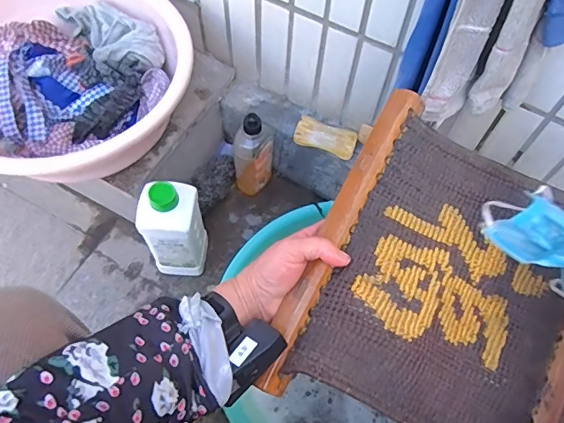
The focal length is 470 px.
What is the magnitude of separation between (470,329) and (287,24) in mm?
523

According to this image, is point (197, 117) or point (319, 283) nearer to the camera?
point (319, 283)

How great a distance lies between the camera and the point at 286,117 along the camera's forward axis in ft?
2.84

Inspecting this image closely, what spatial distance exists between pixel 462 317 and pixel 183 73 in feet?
1.61

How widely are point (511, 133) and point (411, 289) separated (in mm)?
379

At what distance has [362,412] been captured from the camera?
75.0 cm

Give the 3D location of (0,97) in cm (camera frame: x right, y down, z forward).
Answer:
(-38.8, -15.7, 67.6)

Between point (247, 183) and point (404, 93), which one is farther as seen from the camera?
point (247, 183)

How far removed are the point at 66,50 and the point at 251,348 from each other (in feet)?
1.77

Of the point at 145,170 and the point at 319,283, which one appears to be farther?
the point at 145,170

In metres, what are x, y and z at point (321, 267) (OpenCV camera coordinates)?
(0.039, 0.054, 0.454)

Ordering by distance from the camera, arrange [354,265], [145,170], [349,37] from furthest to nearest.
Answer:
1. [145,170]
2. [349,37]
3. [354,265]

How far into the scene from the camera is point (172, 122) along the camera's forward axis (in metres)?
0.80

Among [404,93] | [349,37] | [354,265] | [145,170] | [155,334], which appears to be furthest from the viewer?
[145,170]

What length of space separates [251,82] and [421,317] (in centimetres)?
59.2

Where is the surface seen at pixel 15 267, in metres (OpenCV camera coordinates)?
(-0.471, 0.100, 0.866)

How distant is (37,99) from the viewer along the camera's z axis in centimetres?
69.2

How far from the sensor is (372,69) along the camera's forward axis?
715 millimetres

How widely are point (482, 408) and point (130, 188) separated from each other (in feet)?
1.87

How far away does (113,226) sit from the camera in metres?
0.90

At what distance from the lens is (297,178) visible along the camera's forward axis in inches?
38.06

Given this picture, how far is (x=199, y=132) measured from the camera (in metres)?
0.86

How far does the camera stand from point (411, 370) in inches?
16.30
